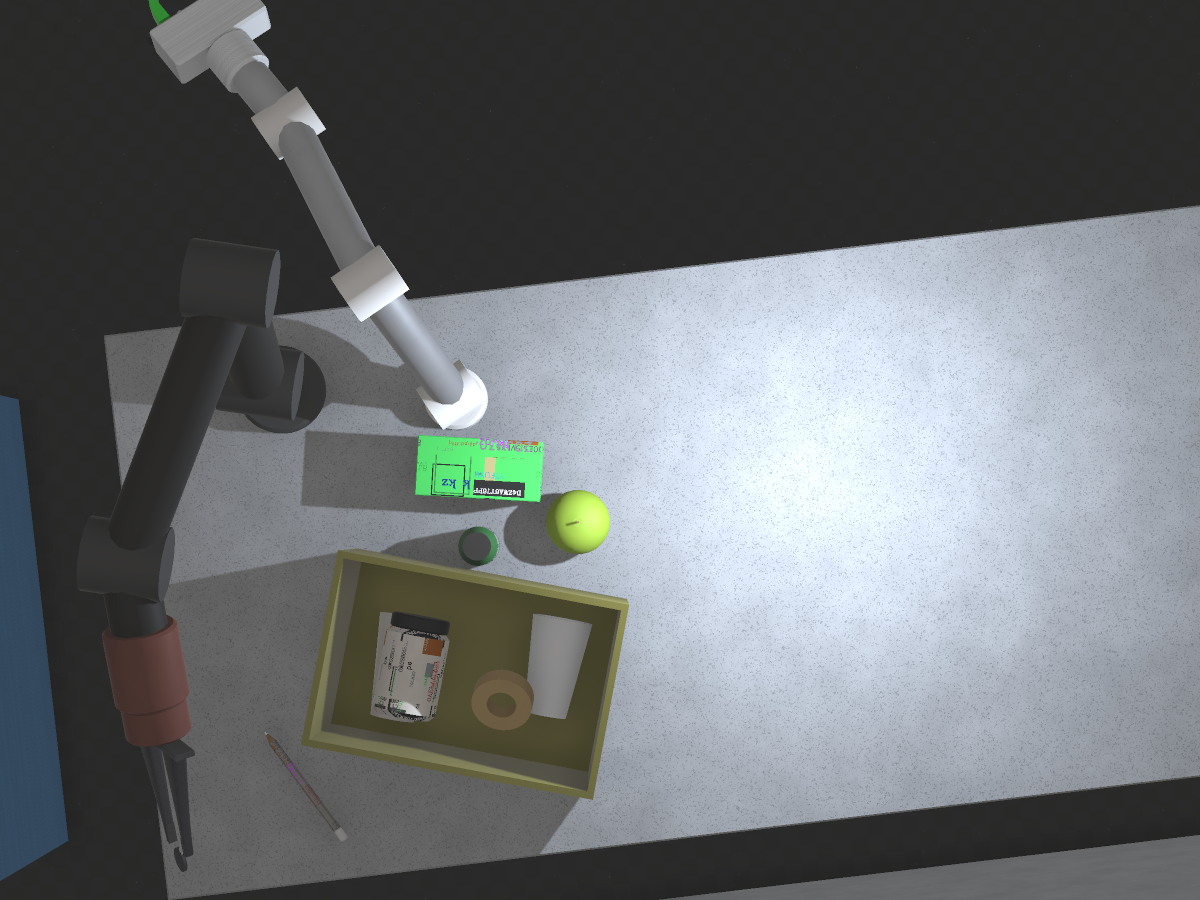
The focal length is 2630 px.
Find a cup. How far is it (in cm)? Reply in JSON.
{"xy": [555, 662], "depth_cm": 281.2}
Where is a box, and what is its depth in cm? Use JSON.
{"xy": [479, 468], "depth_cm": 280.4}
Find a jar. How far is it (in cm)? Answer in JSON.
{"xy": [411, 667], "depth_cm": 274.0}
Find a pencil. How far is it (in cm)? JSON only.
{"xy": [306, 788], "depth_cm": 286.3}
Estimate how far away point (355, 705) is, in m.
2.87
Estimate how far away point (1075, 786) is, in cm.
287.2
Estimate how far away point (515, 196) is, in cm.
382.2
